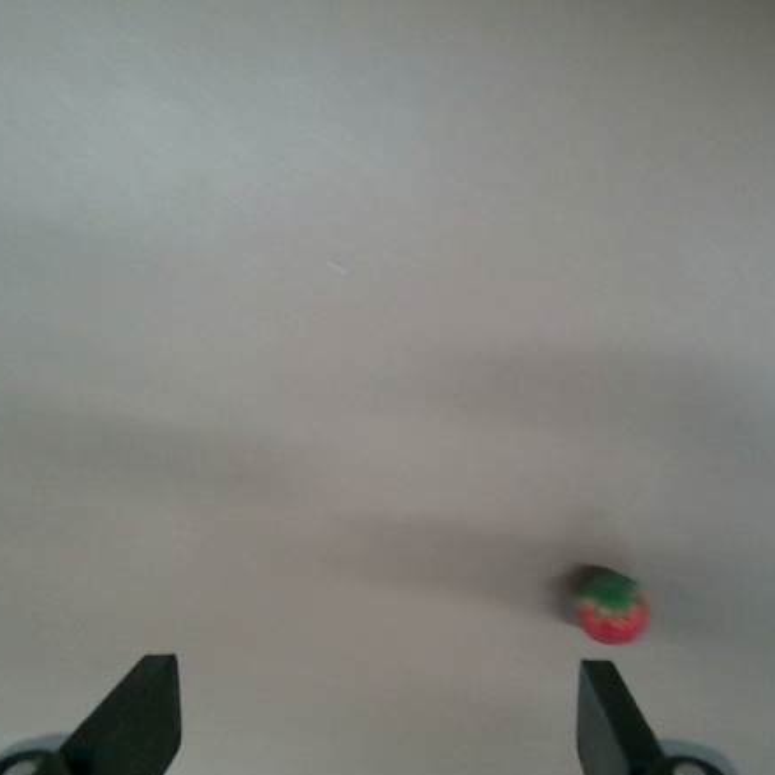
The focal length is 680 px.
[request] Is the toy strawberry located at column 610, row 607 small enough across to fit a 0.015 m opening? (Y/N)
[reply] N
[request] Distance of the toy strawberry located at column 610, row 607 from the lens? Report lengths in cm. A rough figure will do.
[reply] 30 cm
